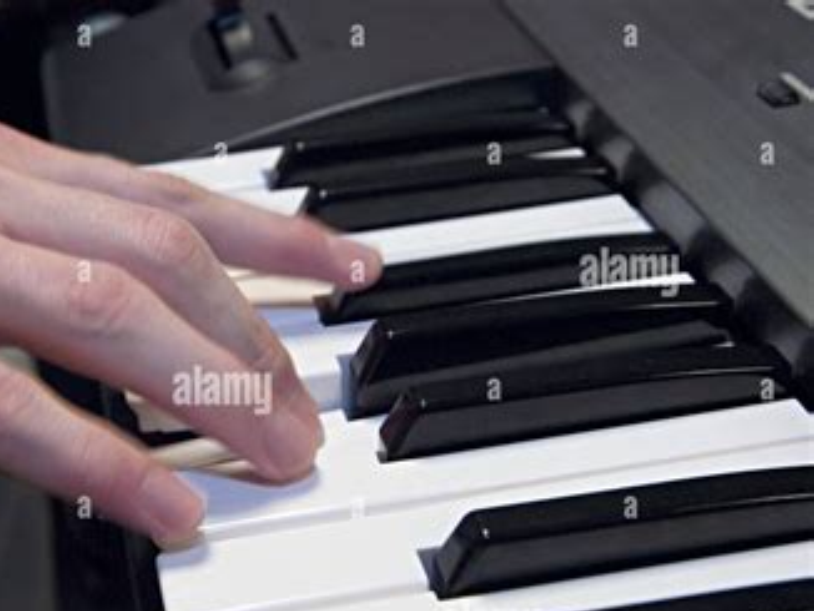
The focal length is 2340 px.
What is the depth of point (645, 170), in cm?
51.4
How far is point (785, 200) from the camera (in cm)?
48.1
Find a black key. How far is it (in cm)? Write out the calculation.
Pixel: (580, 397)
Opposite edges: (380, 432), (785, 367)
Size in the image = sqrt((785 - 380)^2 + (432 - 367)^2) = 410 px
Actual size: about 8.0 cm
Depth = focal length * actual size / size in the image = 2340 * 8.0 / 410 = 45.7 cm
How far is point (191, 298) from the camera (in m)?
0.47
